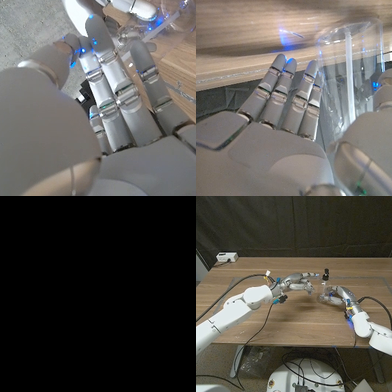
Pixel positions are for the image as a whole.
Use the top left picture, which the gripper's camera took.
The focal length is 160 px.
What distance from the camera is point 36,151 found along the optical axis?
0.048 m

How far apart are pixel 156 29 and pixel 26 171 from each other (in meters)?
0.203

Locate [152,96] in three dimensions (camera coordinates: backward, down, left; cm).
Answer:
(-11.6, -0.1, -3.9)

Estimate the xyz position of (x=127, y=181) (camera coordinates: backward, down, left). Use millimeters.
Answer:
(-58, 28, -11)

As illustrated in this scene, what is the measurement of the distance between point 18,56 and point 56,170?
80.2cm

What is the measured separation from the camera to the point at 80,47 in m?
0.120

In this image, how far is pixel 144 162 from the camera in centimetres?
6.2

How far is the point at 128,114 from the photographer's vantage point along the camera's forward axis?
10.6 cm

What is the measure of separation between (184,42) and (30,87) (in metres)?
0.279

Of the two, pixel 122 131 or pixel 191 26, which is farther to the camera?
pixel 191 26

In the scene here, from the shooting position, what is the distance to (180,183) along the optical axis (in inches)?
2.17

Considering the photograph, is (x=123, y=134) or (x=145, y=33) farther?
(x=145, y=33)

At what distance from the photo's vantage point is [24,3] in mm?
675

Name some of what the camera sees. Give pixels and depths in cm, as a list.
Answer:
- bottle (177,13): 20.8 cm

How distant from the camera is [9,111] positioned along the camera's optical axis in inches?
2.05

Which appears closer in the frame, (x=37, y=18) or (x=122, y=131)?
(x=122, y=131)

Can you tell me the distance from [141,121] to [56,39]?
767mm

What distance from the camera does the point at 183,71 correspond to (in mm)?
319
